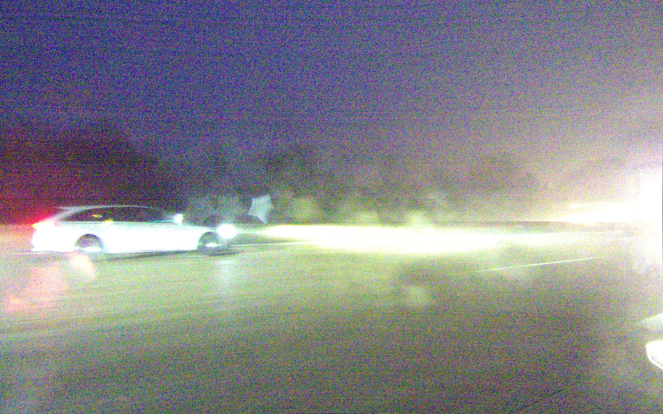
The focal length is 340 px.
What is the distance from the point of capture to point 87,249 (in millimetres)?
8769

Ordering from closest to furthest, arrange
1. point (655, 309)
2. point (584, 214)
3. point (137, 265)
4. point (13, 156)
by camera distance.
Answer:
1. point (655, 309)
2. point (137, 265)
3. point (13, 156)
4. point (584, 214)

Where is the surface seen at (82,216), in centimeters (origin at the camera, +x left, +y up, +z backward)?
(649, -16, -875)

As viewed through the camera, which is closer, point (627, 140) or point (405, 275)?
point (405, 275)

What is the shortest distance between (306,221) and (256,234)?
2467 millimetres

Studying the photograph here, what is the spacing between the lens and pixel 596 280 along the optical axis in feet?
24.5

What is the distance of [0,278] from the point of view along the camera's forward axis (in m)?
6.50

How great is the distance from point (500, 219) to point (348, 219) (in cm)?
1110

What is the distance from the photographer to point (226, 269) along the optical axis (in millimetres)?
7874

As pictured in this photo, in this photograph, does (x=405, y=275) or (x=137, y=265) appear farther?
(x=137, y=265)

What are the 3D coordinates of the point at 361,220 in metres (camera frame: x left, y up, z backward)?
(-1.40, -0.55, -17.40)

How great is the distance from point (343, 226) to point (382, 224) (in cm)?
249

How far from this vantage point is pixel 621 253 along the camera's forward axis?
12355 millimetres

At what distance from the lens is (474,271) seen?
8099 mm

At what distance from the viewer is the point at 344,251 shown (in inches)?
442

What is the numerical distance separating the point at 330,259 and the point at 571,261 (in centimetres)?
722

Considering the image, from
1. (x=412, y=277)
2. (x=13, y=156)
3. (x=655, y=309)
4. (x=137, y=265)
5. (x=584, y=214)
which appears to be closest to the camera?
(x=655, y=309)

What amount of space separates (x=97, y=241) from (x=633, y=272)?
13.7 metres

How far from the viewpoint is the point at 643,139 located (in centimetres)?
3600

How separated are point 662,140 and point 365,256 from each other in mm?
42153

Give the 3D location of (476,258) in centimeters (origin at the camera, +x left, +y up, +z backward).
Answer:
(-429, -143, -1025)

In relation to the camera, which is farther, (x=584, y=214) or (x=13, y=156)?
(x=584, y=214)

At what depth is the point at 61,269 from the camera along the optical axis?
8416 mm
